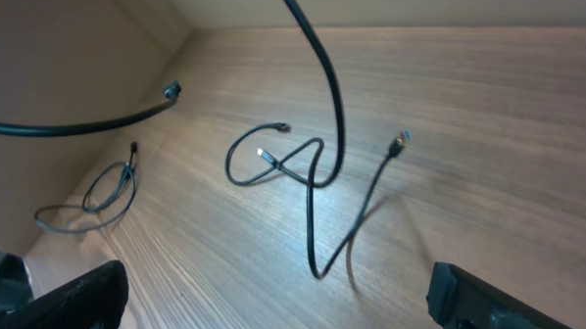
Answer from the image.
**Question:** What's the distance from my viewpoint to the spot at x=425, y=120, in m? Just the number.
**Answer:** 0.420

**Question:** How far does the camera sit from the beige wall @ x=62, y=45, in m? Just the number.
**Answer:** 0.737

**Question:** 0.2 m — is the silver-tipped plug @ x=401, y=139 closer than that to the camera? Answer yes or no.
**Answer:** No

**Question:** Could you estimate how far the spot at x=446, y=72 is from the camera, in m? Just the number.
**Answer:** 0.440

